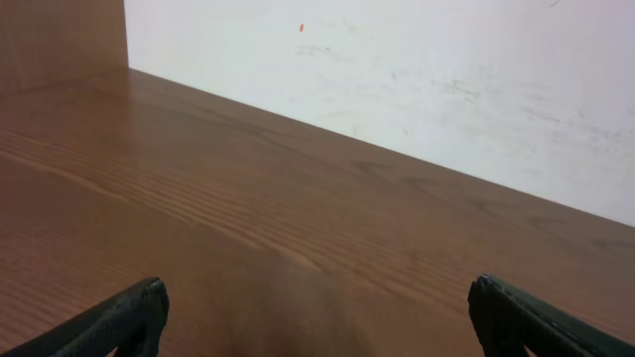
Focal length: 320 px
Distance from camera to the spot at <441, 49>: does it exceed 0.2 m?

Yep.

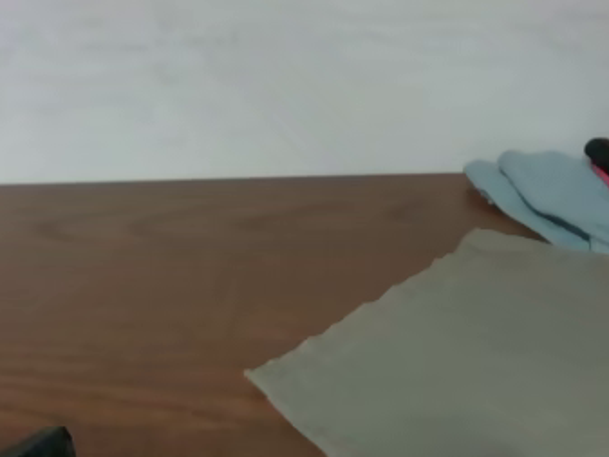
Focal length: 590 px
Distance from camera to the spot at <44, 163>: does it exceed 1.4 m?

Nope.

